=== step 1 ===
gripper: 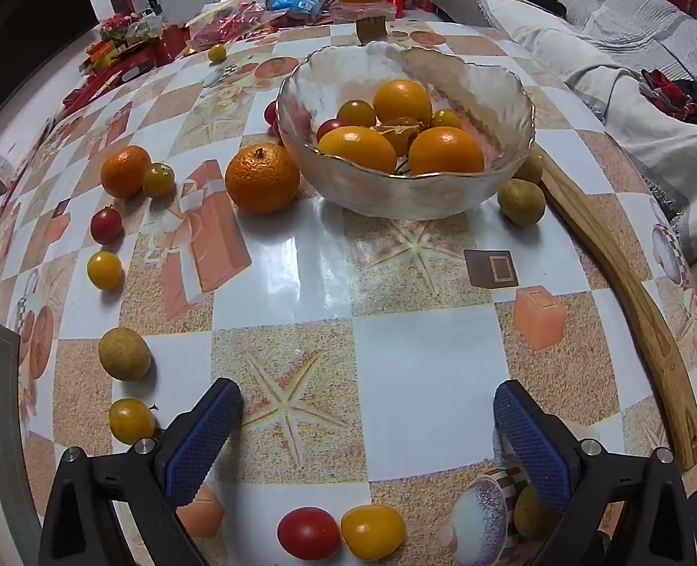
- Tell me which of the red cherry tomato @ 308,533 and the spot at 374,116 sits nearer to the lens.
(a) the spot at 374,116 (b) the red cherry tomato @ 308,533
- b
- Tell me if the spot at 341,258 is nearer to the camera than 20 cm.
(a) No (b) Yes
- b
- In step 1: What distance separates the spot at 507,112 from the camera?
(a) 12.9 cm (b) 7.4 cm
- a
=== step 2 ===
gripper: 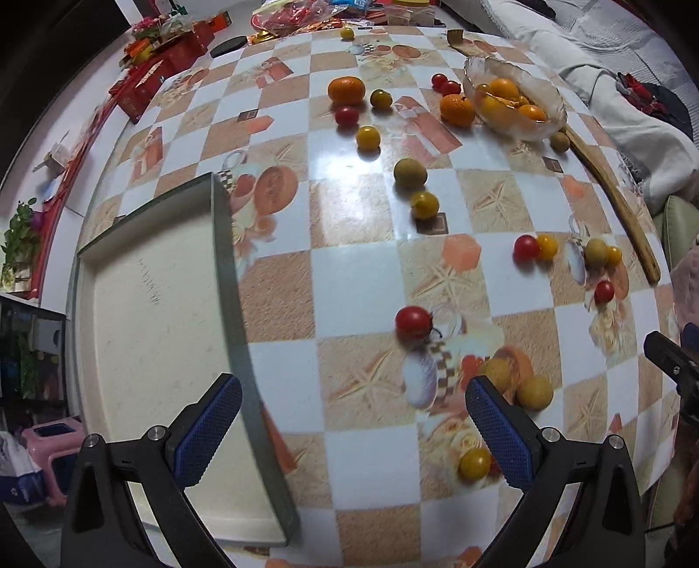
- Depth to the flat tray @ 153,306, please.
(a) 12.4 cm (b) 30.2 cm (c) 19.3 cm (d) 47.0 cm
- c
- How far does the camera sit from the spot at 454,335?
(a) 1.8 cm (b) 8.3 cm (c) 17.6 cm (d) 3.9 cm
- c
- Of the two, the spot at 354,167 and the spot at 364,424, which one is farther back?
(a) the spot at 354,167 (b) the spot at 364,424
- a
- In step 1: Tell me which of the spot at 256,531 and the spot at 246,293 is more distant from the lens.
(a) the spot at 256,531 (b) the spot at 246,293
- b
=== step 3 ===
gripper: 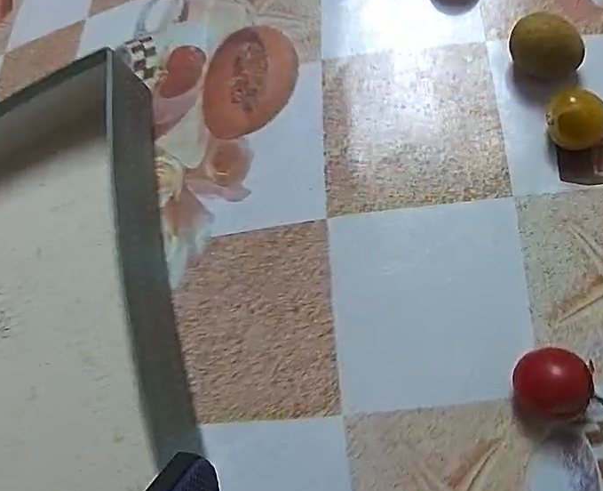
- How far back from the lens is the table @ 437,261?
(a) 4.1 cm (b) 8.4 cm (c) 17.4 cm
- c
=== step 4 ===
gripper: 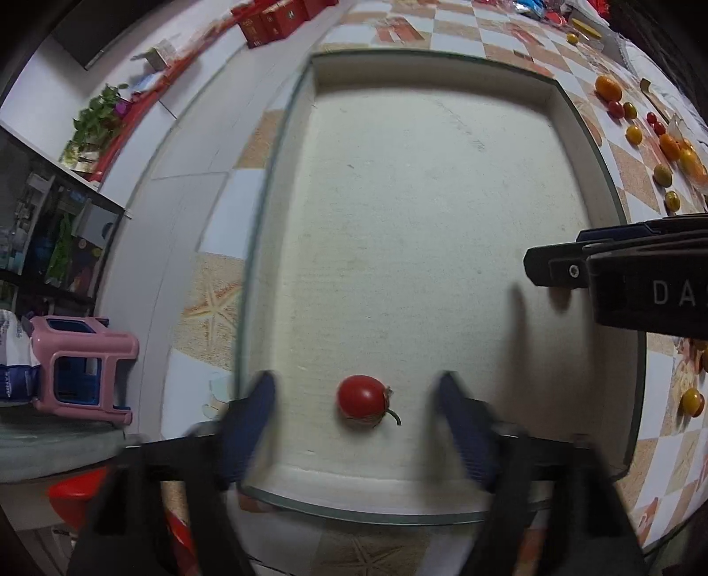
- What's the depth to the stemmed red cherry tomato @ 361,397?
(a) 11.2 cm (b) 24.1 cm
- a
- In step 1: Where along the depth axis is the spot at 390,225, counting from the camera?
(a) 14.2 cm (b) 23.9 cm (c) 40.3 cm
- a
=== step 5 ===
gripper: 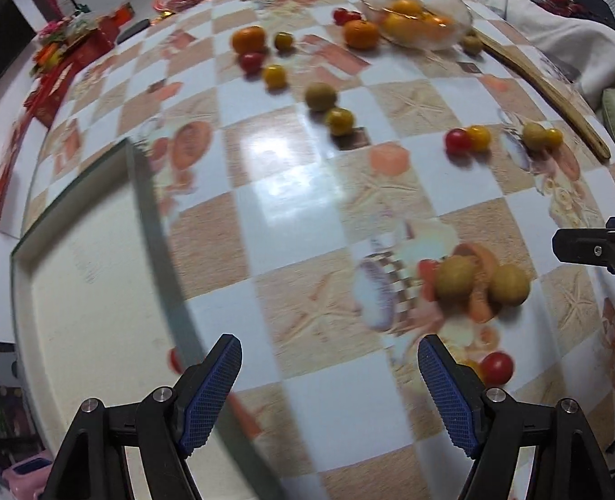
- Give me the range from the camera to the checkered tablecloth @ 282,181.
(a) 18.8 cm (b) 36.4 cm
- a
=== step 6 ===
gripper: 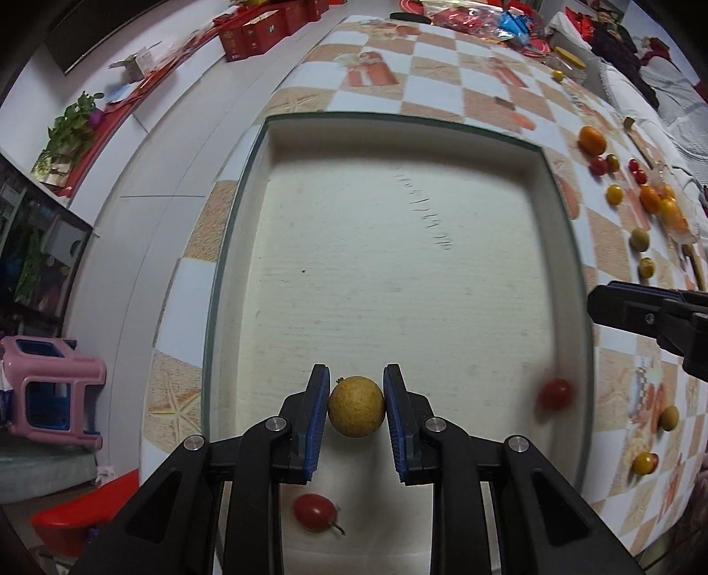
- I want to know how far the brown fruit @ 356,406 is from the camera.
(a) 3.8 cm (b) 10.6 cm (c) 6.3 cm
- b
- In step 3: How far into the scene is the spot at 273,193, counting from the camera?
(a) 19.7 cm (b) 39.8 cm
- a
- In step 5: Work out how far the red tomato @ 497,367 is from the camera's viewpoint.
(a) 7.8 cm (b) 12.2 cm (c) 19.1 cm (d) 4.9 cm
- b
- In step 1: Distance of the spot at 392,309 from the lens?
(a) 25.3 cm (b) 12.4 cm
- b
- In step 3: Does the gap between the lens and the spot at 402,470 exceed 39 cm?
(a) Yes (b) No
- b
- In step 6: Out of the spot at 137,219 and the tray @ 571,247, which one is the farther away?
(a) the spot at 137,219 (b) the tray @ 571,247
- a
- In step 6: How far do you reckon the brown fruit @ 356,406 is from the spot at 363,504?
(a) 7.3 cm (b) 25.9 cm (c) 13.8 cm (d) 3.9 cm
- a
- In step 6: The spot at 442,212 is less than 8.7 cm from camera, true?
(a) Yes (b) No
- b
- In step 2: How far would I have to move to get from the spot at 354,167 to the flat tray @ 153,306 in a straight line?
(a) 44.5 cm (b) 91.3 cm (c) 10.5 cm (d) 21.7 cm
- d
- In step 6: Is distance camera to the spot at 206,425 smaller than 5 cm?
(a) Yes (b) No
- b
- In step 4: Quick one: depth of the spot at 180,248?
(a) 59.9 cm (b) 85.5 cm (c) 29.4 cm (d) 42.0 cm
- b
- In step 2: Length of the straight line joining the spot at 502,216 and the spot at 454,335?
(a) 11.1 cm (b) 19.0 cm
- a
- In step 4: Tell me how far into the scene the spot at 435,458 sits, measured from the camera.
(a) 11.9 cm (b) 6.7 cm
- a
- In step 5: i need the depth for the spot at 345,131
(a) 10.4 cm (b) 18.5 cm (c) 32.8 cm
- b
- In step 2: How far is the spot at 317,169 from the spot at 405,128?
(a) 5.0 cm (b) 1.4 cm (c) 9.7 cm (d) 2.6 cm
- c
